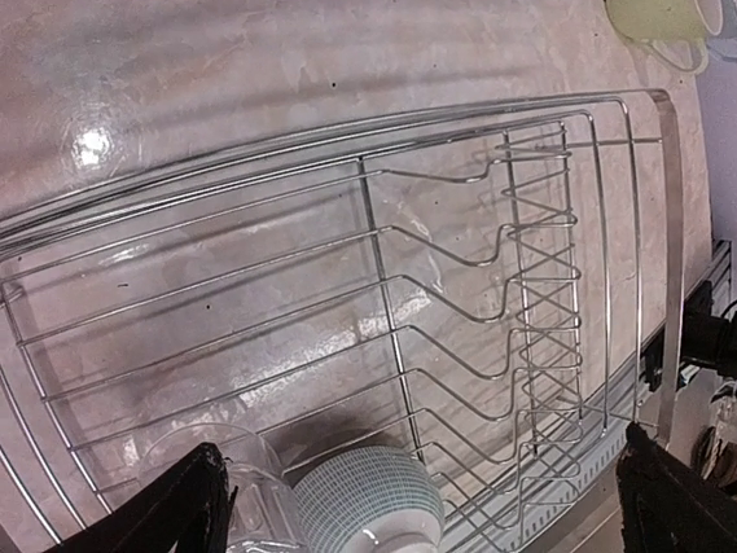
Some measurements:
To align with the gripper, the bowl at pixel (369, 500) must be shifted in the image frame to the right.
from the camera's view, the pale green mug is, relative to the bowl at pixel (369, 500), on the right.
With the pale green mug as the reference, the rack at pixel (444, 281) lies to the left in the picture.
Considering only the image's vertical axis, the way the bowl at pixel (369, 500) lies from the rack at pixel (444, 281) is down.
